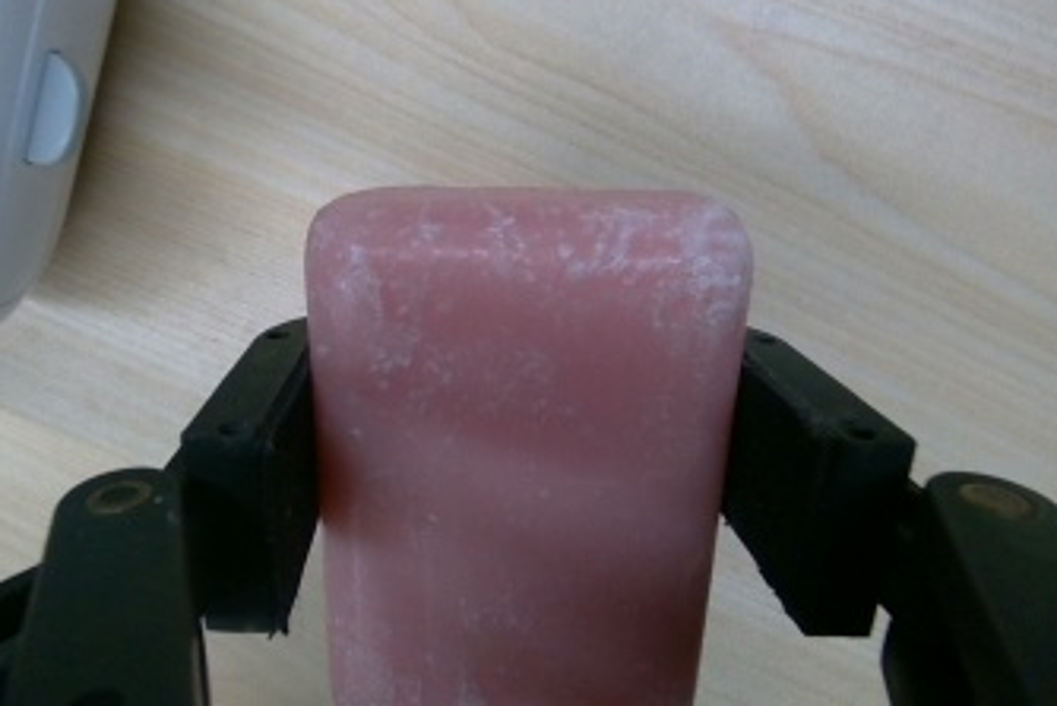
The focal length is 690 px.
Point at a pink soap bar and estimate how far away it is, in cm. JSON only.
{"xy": [526, 315], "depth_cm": 7.0}
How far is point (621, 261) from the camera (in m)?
0.068
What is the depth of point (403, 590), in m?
0.078
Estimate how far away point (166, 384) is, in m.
0.178
